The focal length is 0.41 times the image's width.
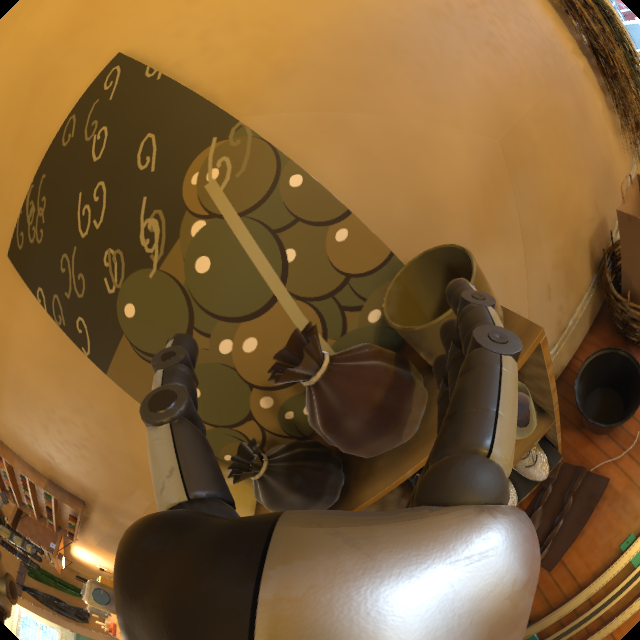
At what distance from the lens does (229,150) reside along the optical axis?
259mm

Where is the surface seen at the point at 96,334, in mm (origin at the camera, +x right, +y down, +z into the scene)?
(-342, 22, 303)

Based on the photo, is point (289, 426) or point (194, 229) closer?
point (194, 229)

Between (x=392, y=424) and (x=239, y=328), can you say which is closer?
(x=392, y=424)

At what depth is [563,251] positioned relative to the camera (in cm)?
52.7

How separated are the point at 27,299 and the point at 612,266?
6.248 ft

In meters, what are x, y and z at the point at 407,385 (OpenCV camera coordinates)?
(0.081, 0.061, 0.231)

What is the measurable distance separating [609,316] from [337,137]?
1271mm

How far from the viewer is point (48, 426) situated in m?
0.395

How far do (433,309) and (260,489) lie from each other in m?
0.294

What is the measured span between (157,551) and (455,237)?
1.761 ft

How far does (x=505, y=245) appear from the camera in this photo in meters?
0.471

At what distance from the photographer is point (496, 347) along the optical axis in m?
0.065

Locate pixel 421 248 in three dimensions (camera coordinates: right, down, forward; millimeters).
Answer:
(179, -126, 433)

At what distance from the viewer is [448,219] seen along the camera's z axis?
422 millimetres

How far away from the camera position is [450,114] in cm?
34.1

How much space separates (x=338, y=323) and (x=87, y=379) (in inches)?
20.32

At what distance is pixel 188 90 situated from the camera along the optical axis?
0.222 m

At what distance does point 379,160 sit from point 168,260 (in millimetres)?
343

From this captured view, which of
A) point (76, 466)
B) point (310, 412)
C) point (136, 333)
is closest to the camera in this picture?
point (310, 412)

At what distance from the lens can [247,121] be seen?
298mm

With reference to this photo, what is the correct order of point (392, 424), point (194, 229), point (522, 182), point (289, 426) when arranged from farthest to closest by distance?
point (522, 182)
point (289, 426)
point (194, 229)
point (392, 424)

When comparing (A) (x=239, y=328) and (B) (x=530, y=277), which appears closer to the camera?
(A) (x=239, y=328)
